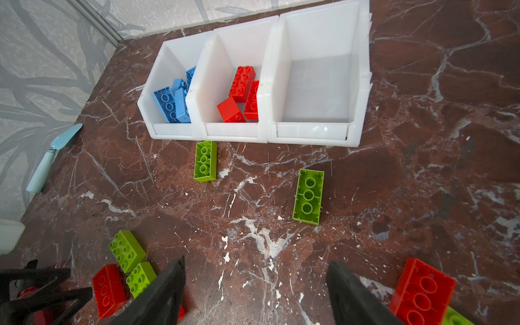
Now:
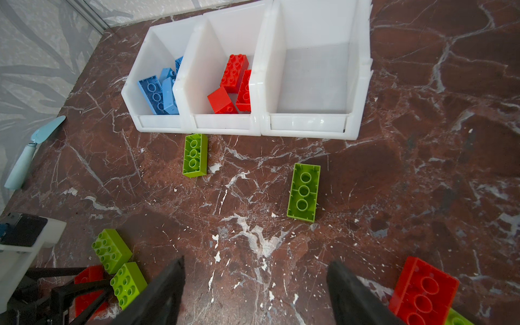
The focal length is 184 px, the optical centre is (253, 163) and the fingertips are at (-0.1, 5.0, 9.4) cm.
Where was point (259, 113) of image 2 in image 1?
[266, 121]
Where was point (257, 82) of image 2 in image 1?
[264, 94]
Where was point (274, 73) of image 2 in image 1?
[280, 84]
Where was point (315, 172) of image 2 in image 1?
[319, 177]
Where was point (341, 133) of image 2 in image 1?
[344, 140]
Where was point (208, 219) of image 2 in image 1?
[217, 222]
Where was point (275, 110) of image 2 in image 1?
[280, 119]
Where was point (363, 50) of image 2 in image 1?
[363, 64]
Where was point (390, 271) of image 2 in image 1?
[391, 271]
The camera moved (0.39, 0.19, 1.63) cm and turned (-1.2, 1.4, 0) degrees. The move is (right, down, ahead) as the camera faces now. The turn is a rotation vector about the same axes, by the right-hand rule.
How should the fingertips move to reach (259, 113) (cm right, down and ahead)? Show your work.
Match in image 1: (266, 121)
Lens distortion: small
Corrected for the turn = (266, 121) rotated by (1.2, -1.4, 0) degrees = (262, 117)
Shift in y = 117 − 113 = 4 px, too small to triangulate
Estimated depth ≈ 24.1 cm
Right of the camera ≈ 0.8 cm
Down from the camera ≈ -6.2 cm
Offset = (right, down, depth) − fingertips = (0.8, -6.2, 24.1) − (-0.1, 5.0, 9.4) = (0.9, -11.2, 14.7) cm
Between the fingers? no
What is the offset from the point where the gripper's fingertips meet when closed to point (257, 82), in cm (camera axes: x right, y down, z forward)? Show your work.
Match in image 1: (264, 94)
Lens distortion: small
Corrected for the turn = (264, 94) rotated by (1.2, -1.4, 0) degrees = (260, 90)
Shift in y = 90 − 82 = 8 px, too small to triangulate
Estimated depth ≈ 22.3 cm
Right of the camera ≈ 0.5 cm
Down from the camera ≈ -9.2 cm
Offset = (right, down, depth) − fingertips = (0.5, -9.2, 22.3) − (-0.1, 5.0, 9.4) = (0.6, -14.2, 12.9) cm
Between the fingers? no
